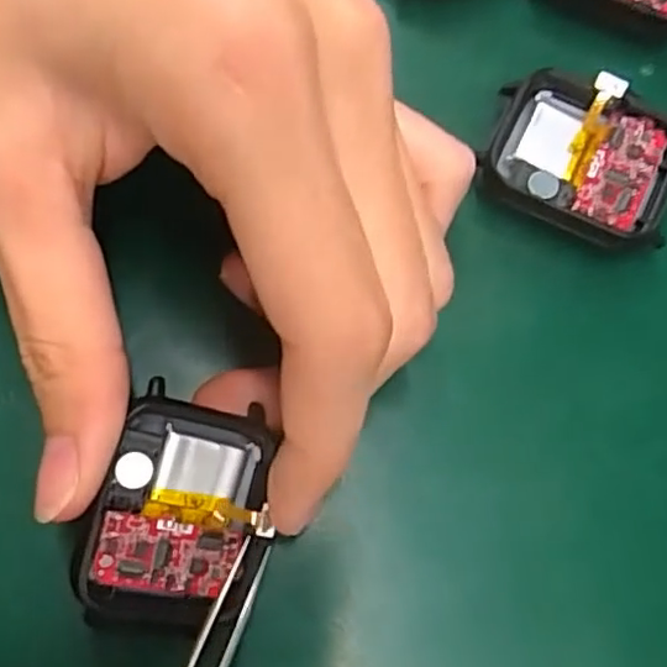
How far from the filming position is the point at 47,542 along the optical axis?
0.158 metres

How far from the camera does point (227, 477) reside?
0.487 ft

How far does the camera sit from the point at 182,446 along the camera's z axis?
143 mm

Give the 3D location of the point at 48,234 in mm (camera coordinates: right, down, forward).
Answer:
(-52, -18, 130)

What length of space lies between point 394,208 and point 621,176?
7.8cm

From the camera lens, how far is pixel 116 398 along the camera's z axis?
5.12 inches

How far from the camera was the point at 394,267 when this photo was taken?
0.135 metres

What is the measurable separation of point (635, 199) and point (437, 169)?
5.2 centimetres

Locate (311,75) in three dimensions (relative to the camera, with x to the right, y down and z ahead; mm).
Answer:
(-4, -38, 111)

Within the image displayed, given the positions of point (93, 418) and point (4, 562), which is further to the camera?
point (4, 562)

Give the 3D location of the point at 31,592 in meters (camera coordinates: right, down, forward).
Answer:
(-0.068, 0.058, 0.155)

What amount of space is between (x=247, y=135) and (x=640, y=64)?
0.456 ft

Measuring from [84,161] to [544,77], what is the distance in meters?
0.118

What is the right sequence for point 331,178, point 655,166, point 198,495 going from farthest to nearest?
1. point 655,166
2. point 198,495
3. point 331,178

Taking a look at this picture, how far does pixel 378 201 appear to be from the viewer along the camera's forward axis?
0.132 metres

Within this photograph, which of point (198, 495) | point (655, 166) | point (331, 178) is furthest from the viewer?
point (655, 166)

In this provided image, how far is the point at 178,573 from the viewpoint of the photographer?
0.473 feet

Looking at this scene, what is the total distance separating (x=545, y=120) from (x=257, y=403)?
0.101m

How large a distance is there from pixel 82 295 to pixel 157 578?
5.8 centimetres

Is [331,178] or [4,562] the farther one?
[4,562]

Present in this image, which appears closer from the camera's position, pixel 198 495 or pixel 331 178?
pixel 331 178

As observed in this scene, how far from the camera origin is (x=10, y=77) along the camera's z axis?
127mm

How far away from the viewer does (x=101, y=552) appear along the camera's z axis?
0.137 meters
